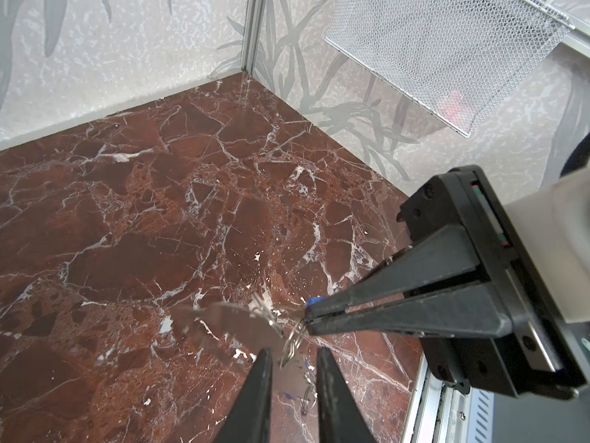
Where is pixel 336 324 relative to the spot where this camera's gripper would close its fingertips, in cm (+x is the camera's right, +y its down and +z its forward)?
(1.9, -0.8, 1.6)

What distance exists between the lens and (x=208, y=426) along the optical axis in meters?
0.29

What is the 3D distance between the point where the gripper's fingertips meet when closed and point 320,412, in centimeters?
2.0

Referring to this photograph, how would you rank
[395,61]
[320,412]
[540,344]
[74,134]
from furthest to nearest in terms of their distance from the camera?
[395,61] → [74,134] → [540,344] → [320,412]

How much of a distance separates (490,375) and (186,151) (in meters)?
0.53

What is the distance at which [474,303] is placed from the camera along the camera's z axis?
4.07 inches

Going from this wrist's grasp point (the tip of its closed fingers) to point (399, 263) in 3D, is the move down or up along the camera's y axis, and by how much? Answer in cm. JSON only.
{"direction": "up", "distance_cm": 3.3}

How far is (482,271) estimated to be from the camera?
0.11 m

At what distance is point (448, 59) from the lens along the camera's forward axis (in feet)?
1.58

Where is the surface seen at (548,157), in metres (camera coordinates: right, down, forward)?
(0.521, -0.123, 0.509)

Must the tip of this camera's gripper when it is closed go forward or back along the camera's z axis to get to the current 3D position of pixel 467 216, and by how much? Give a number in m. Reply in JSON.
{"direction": "forward", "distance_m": 0.023}

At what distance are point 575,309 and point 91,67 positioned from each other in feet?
2.20

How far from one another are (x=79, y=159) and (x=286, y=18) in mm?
568

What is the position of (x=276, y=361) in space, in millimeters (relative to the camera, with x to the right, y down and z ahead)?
(-25, 175, 334)

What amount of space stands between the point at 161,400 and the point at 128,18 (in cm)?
59.0

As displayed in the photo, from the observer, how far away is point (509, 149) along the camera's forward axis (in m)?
0.54

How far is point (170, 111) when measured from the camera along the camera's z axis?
541 mm

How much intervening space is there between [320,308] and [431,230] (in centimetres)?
7.3

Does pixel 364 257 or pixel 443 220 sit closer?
pixel 443 220

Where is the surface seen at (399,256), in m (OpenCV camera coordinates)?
(0.050, 0.015, 0.118)

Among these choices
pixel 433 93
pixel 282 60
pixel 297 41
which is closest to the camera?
pixel 433 93

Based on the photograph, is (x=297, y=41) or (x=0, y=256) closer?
(x=0, y=256)

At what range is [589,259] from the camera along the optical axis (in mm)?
86

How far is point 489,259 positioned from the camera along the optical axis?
110 millimetres

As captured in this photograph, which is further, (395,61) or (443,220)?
(395,61)

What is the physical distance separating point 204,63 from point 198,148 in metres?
0.29

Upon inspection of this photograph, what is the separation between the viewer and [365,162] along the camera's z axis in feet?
2.30
